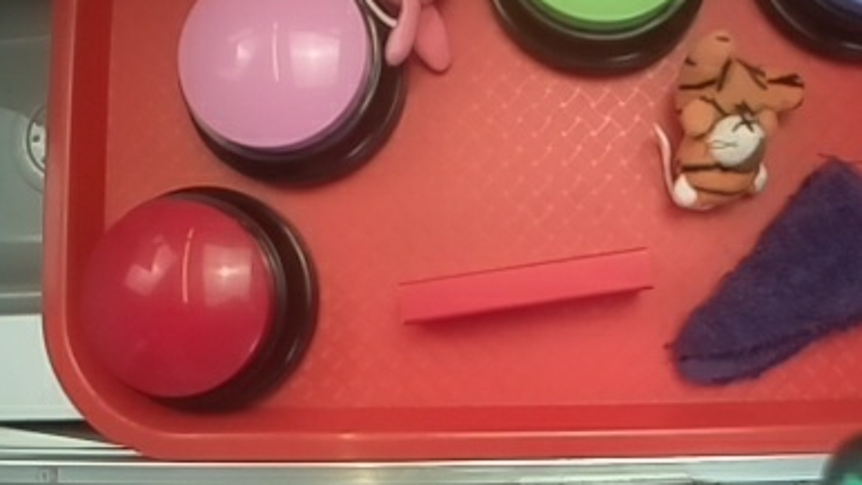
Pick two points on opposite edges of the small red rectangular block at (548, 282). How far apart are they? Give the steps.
Real span ≈ 9.1 cm
Edge pixels: (399, 305), (650, 268)
Span in pixels = sqrt((650 - 399)^2 + (305 - 268)^2) = 254 px
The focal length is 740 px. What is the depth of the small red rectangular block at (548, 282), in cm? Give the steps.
Distance = focal length * real span / span in pixels = 740 * 9.1 / 254 = 26.5 cm
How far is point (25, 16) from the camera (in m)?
0.29
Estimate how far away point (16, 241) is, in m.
0.28
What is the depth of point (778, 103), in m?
0.27
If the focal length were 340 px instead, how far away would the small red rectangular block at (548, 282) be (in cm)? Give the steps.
Distance = focal length * real span / span in pixels = 340 * 9.1 / 254 = 12.2 cm
